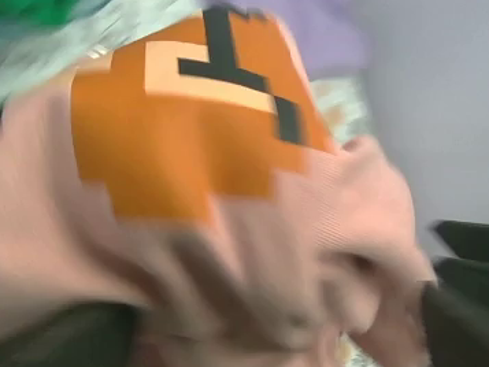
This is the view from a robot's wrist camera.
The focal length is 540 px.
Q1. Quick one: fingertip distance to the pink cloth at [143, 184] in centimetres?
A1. Approx. 5.8 centimeters.

